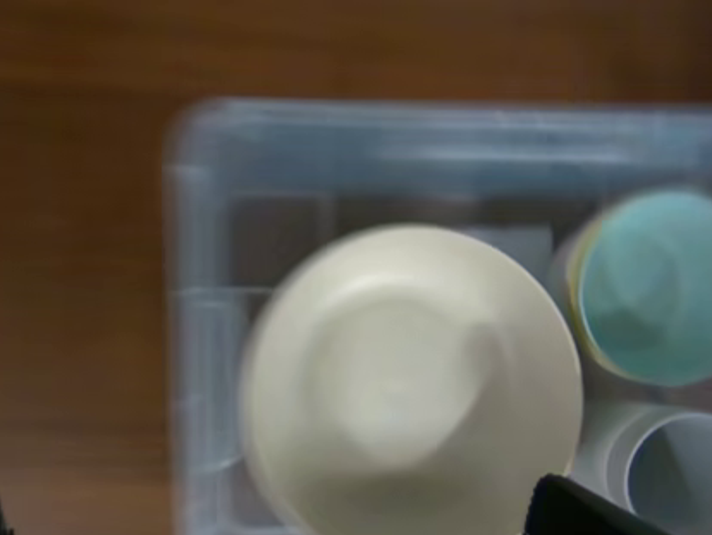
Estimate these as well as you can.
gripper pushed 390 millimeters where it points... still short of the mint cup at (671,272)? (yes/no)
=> no
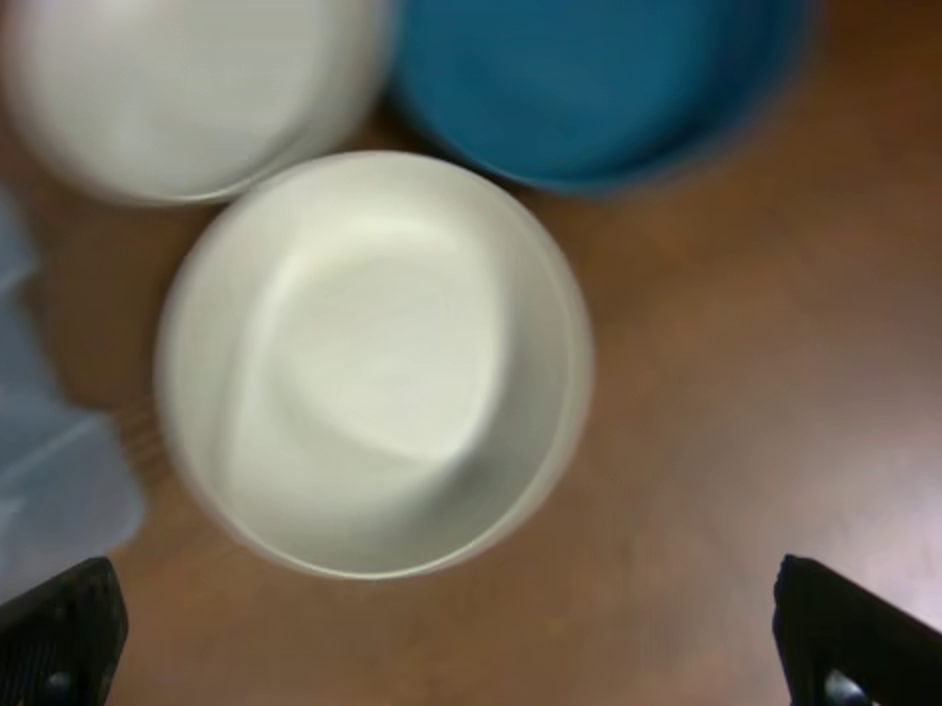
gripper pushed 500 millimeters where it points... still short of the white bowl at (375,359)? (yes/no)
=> no
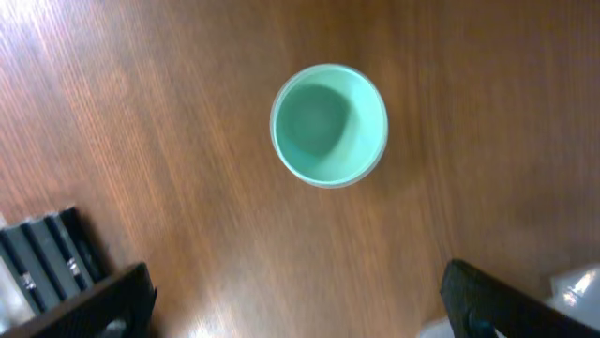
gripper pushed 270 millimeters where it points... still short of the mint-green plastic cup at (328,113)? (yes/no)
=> no
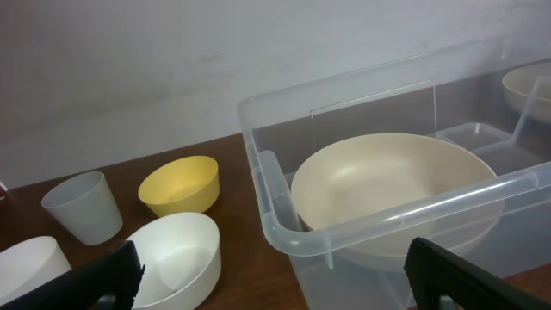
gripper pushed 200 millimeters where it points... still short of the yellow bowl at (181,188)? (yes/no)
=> yes
